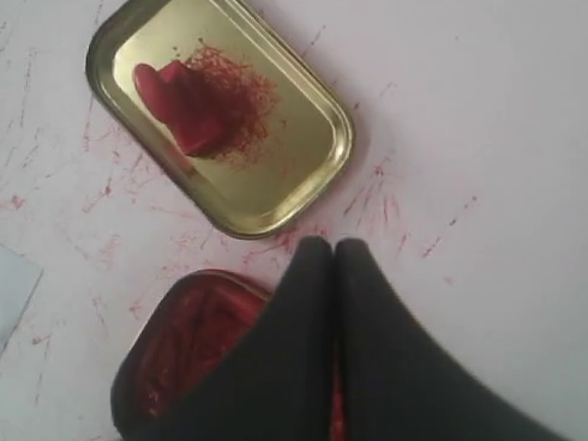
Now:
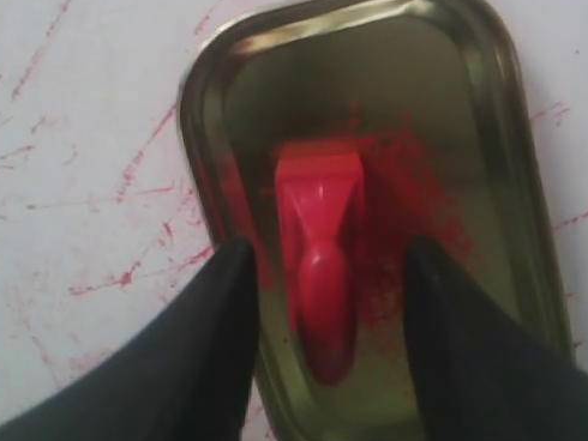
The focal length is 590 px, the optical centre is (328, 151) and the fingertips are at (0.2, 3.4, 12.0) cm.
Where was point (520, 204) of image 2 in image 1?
[276, 47]
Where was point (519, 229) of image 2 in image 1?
[284, 59]
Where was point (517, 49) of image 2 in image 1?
out of view
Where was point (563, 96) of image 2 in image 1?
out of view
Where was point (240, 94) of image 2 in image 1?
[118, 67]
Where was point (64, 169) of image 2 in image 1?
[55, 149]
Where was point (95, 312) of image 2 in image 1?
[100, 216]
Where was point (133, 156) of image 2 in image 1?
[85, 126]
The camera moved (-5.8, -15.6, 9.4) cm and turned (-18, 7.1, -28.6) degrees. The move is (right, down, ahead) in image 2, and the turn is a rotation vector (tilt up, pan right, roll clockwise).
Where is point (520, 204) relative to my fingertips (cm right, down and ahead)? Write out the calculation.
Same point in image 1: (276, 47)
Lens distortion: small
Corrected for the turn = (276, 47) rotated by (18, -7.1, 28.6) degrees = (307, -192)
Parallax in y = -192 − 204 = -396 px
Pixels from centre = -192 − 151 = -343 px
Depth = (focal length × move down − pixels from centre × move ahead) ÷ parallax = (590 × (-15.6) − (-343) × 9.4) ÷ (-396) = (-9204 − (-3224.2)) ÷ (-396) = -5979.8 ÷ (-396) = 15.1 cm
Right of the camera = (x − centre x) × depth ÷ focal length = (520 − 328) × 15.1 ÷ 590 = 4.9 cm
Down from the camera = (y − centre y) × depth ÷ focal length = (204 − 151) × 15.1 ÷ 590 = 1.4 cm
From the fingertips = (right, down, depth) − fingertips = (4.9, 1.4, 15.1) − (0.2, 3.4, 12.0) = (4.7, -2.0, 3.1) cm
Between the fingers? no
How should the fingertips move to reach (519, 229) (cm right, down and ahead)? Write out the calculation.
Same point in image 1: (284, 59)
Lens distortion: small
Corrected for the turn = (284, 59) rotated by (18, -7.1, 28.6) degrees = (309, -173)
Parallax in y = -173 − 229 = -402 px
Pixels from centre = -173 − 151 = -324 px
Depth = (focal length × move down − pixels from centre × move ahead) ÷ parallax = (590 × (-15.6) − (-324) × 9.4) ÷ (-402) = (-9204 − (-3045.6)) ÷ (-402) = -6158.4 ÷ (-402) = 15.3 cm
Right of the camera = (x − centre x) × depth ÷ focal length = (519 − 328) × 15.3 ÷ 590 = 5.0 cm
Down from the camera = (y − centre y) × depth ÷ focal length = (229 − 151) × 15.3 ÷ 590 = 2.0 cm
From the fingertips = (right, down, depth) − fingertips = (5.0, 2.0, 15.3) − (0.2, 3.4, 12.0) = (4.8, -1.4, 3.3) cm
Between the fingers? no
